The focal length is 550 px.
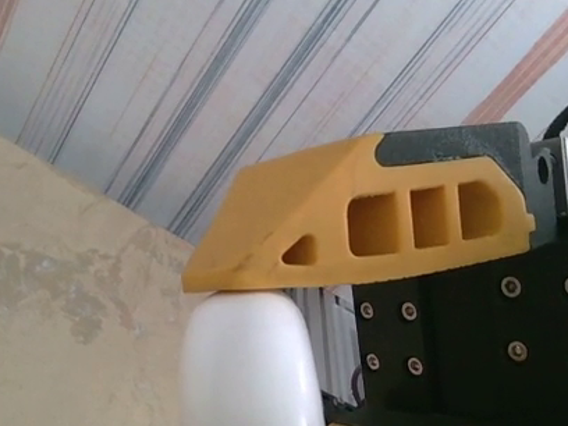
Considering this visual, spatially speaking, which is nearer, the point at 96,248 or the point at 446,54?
the point at 96,248

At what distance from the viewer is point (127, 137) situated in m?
0.69

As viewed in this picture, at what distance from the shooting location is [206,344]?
7.3 centimetres

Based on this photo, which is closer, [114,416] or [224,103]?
[114,416]

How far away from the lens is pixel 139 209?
0.74 m

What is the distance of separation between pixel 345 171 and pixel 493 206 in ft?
0.11

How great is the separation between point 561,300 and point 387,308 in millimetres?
47

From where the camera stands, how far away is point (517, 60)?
2.130 feet

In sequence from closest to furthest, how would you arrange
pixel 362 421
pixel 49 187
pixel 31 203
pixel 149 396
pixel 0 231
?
1. pixel 362 421
2. pixel 149 396
3. pixel 0 231
4. pixel 31 203
5. pixel 49 187

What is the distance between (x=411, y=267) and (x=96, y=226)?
553mm

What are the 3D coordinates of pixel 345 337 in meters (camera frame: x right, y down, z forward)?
(0.086, 0.173, 0.747)

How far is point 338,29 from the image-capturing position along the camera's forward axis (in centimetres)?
63.1

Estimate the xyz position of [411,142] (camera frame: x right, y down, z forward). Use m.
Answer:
(0.022, -0.012, 0.097)

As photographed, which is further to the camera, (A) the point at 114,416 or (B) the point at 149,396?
(B) the point at 149,396

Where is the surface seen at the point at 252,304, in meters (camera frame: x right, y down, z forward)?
(-0.005, 0.013, 0.079)

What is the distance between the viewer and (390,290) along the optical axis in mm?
151

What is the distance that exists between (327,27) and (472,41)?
0.548 feet

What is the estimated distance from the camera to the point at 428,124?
2.256 ft

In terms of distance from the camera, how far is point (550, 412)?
12.2 cm

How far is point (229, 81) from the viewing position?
0.66m

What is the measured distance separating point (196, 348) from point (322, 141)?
0.64 metres

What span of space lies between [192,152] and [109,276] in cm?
21.4

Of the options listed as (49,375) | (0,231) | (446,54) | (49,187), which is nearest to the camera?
(49,375)
